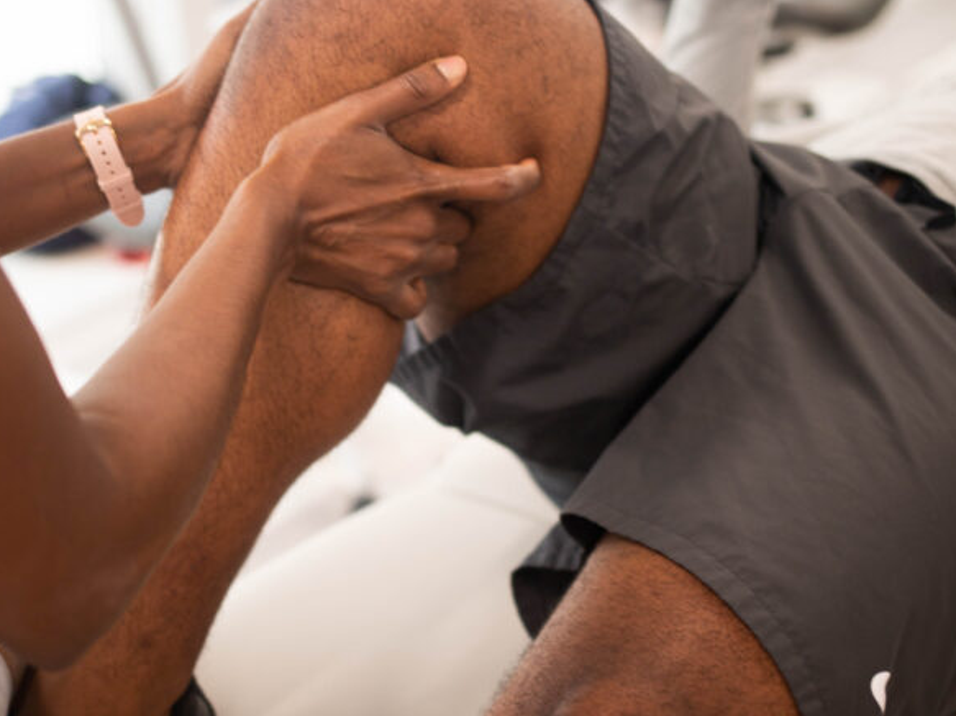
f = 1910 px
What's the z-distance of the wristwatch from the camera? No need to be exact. 1039mm
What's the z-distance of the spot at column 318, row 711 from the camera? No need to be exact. 1046mm
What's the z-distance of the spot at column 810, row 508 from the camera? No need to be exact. 908mm
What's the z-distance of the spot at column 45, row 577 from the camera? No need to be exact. 699mm
